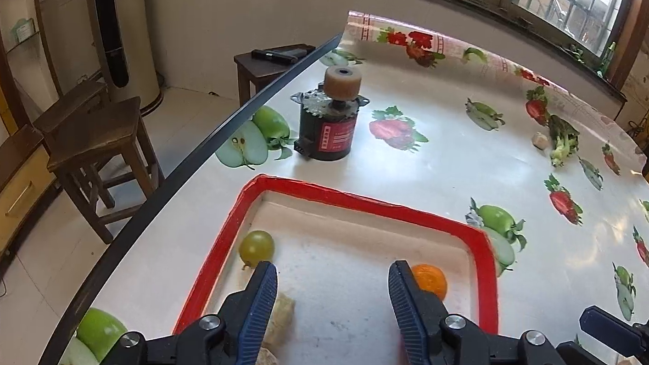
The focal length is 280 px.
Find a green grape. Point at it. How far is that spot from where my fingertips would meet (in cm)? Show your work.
Where the fingertips would meet: pixel (331, 268), depth ≈ 13.1 cm
Green grape: pixel (258, 246), depth ≈ 19.5 cm
Ahead = object depth - fingertip depth = 19.5 - 13.1 = 6.4 cm
Right of the fingertips ≈ -5.2 cm
Down from the fingertips ≈ 0.2 cm
Total distance = sqrt(ahead^2 + right^2 + down^2) = sqrt(6.4^2 + (-5.2)^2 + 0.2^2) = 8.2 cm
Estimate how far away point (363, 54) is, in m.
0.470
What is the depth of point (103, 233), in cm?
88.1
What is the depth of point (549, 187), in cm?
31.8
